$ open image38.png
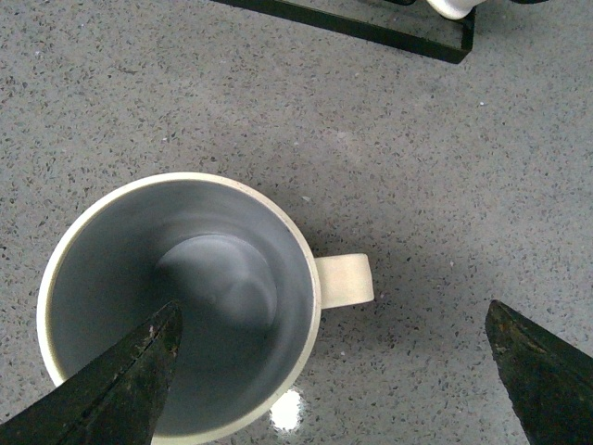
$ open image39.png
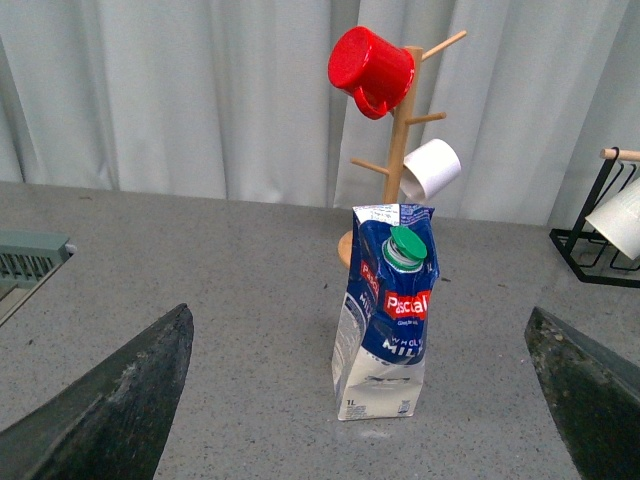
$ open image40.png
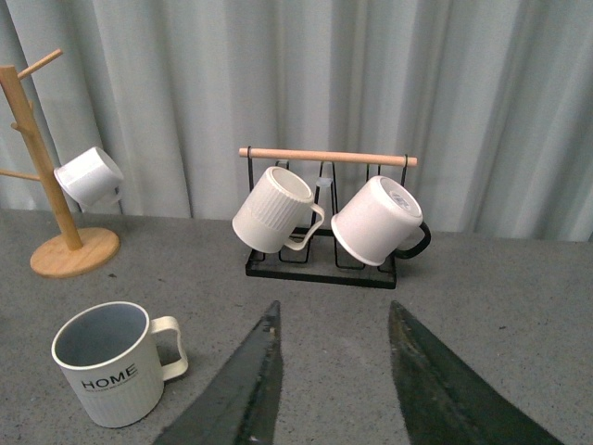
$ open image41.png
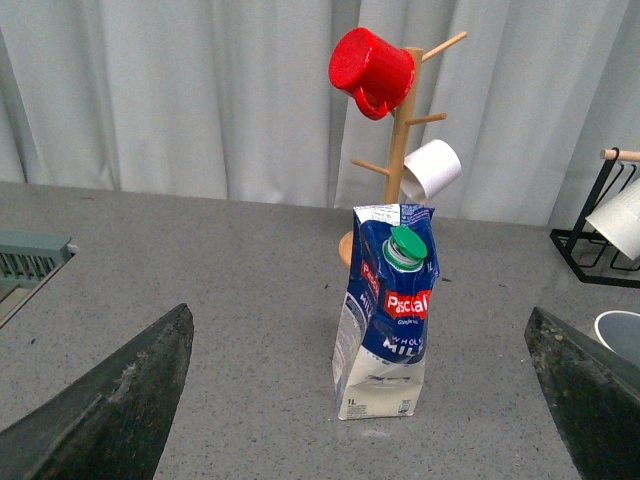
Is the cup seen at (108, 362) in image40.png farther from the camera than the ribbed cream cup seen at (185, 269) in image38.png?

Yes

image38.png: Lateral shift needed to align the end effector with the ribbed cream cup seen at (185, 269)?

6.9 centimetres left

